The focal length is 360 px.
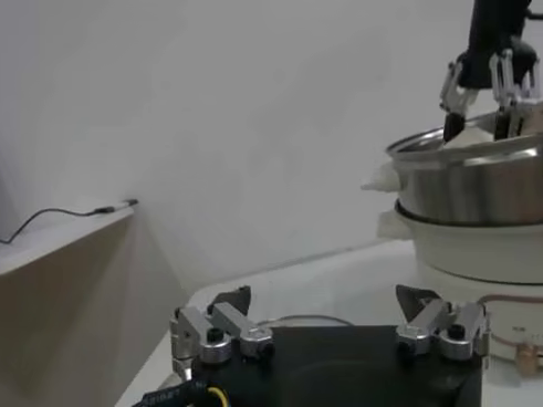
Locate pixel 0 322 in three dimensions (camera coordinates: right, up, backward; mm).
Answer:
(-638, -282, -915)

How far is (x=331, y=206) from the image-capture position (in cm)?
74.5

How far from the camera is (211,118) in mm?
743

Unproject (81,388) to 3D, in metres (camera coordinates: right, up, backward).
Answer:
(-0.461, -0.452, -0.922)

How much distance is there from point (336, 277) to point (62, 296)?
2.119 ft

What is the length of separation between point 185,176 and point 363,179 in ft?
1.207

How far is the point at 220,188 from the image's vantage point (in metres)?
0.770

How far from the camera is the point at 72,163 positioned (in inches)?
31.79

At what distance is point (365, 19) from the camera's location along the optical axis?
66.4 cm

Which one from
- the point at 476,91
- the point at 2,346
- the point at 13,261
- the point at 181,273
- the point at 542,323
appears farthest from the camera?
the point at 2,346

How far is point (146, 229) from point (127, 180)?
11.0cm

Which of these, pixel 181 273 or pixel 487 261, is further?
pixel 181 273

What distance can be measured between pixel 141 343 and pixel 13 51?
2.205 ft

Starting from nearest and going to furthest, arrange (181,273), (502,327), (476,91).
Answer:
(502,327), (476,91), (181,273)

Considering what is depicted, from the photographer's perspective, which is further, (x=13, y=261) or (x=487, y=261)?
(x=13, y=261)

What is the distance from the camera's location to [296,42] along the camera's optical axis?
689 mm

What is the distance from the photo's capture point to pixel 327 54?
2.249 ft

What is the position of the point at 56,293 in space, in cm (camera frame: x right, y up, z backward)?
(-49.0, -20.7, -87.7)

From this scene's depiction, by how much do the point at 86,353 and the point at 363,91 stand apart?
0.866 metres

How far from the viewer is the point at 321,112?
70.9cm

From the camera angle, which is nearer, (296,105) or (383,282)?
(383,282)

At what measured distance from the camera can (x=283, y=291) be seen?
2.136ft

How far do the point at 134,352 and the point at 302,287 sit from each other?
48.9 cm
